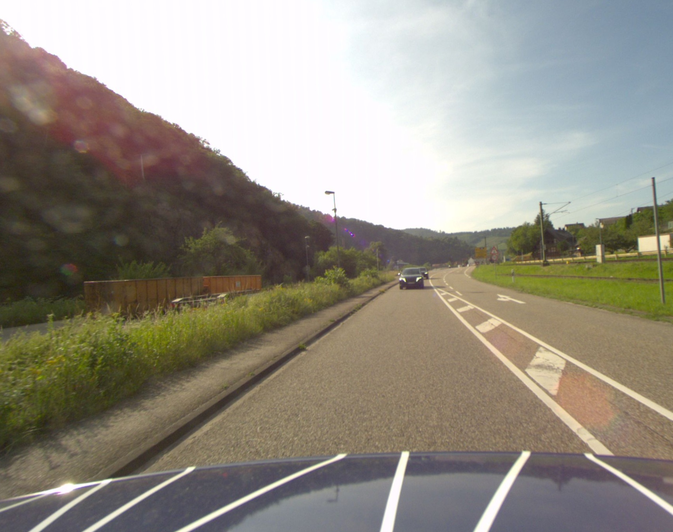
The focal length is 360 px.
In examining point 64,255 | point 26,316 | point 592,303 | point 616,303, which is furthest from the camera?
point 64,255

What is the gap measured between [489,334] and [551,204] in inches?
1500

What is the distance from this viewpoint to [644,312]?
8443 mm

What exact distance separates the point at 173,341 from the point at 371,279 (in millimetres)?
27847

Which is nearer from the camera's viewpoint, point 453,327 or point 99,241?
point 453,327

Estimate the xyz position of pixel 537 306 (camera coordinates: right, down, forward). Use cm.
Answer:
(807, 162, 1289)

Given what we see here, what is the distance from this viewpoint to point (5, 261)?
82.5 metres

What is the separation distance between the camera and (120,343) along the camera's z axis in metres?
5.91

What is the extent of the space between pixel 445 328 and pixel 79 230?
94618 millimetres

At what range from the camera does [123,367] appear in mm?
5271

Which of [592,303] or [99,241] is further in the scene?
[99,241]

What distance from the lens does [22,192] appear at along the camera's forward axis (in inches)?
3504

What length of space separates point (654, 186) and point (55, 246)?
105 meters

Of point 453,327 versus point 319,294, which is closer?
point 453,327

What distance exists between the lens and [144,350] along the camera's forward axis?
633 centimetres

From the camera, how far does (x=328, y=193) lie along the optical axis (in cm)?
2978

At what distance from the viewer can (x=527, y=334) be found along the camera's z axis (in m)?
8.06

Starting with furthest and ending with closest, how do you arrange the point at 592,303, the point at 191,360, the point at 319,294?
the point at 319,294 → the point at 592,303 → the point at 191,360

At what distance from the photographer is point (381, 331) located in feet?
31.8

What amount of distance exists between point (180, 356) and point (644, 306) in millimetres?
11894

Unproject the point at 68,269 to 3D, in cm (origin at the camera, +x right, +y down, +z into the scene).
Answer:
(-5257, 80, 8535)

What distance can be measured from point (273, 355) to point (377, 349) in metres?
2.08

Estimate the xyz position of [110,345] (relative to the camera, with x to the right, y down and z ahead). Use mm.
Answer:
(-3040, 1125, 5722)
